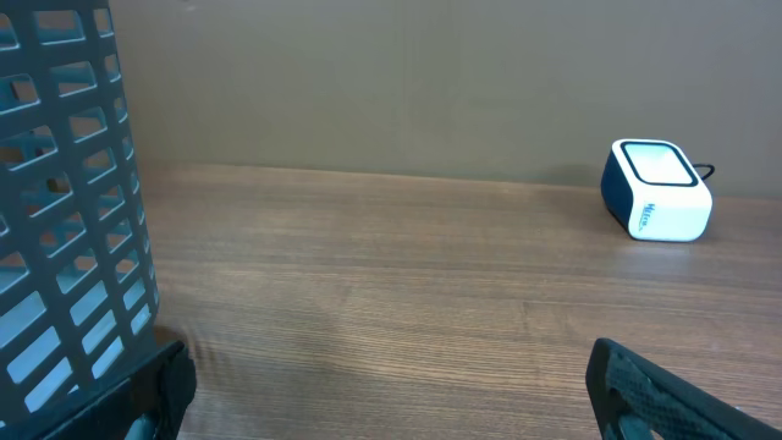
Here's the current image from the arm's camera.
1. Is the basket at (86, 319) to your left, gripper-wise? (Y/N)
Y
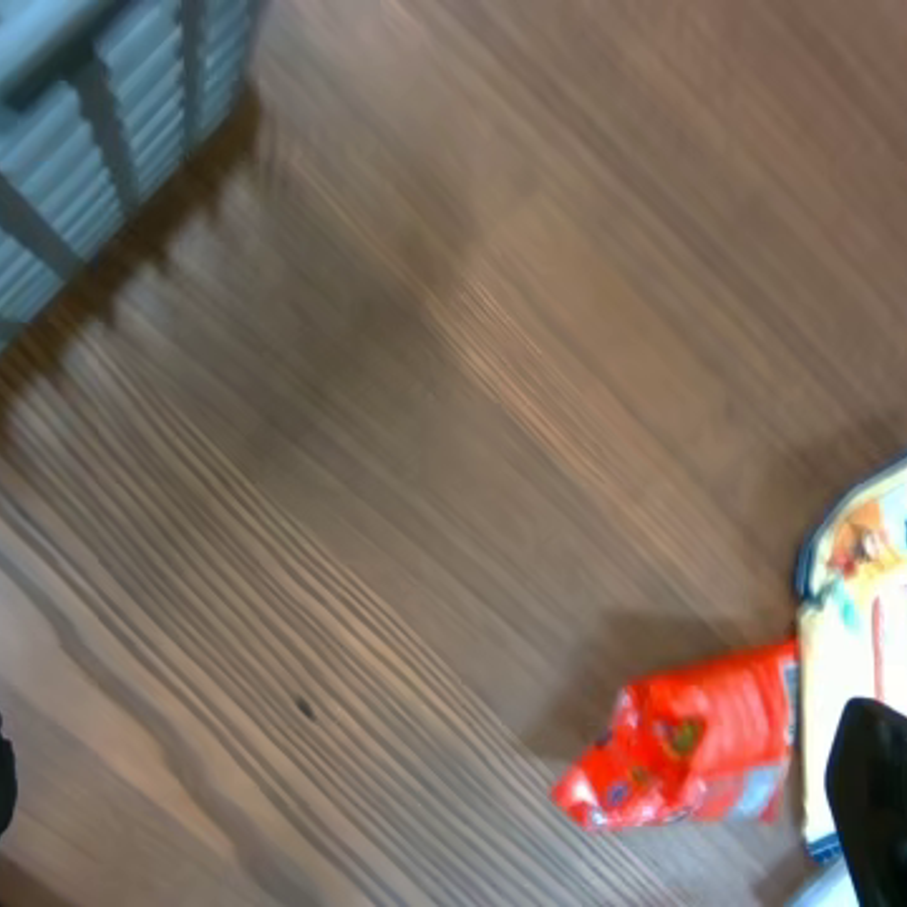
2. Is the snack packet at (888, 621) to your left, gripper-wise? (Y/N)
N
